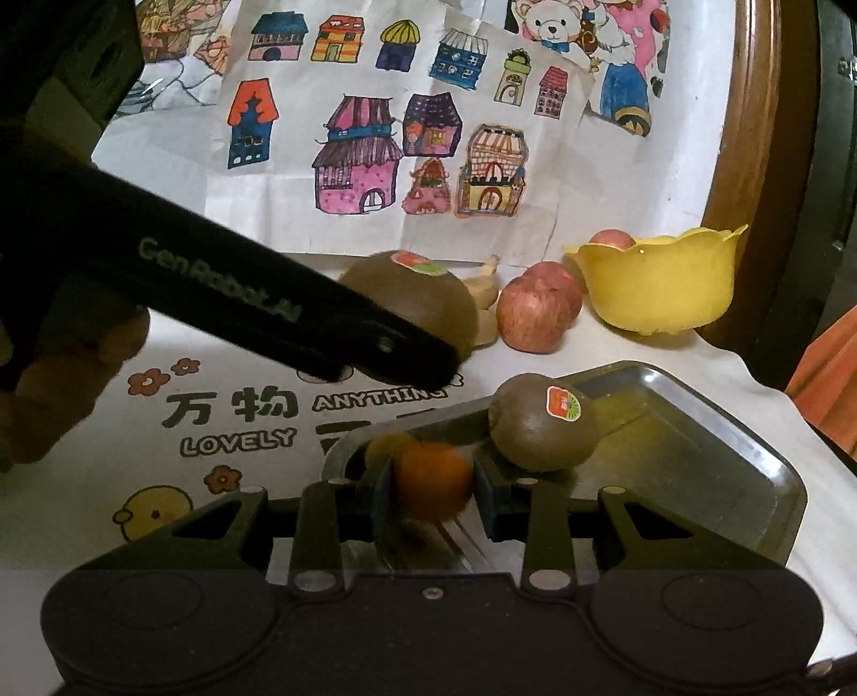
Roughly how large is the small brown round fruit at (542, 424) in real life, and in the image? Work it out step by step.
Actual size ≈ 4.9 cm
Endpoints: (521, 468), (562, 385)
Size in the image = √((562 − 521)² + (468 − 385)²) = 93 px
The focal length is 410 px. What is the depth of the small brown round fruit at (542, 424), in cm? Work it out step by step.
Distance = focal length × actual size / size in the image = 410 × 4.9 / 93 = 21.6 cm
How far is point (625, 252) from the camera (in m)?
0.332
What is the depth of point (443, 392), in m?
0.274
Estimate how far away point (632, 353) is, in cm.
38.1
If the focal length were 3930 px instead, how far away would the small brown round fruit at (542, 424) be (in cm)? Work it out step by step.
Distance = focal length × actual size / size in the image = 3930 × 4.9 / 93 = 207.1 cm
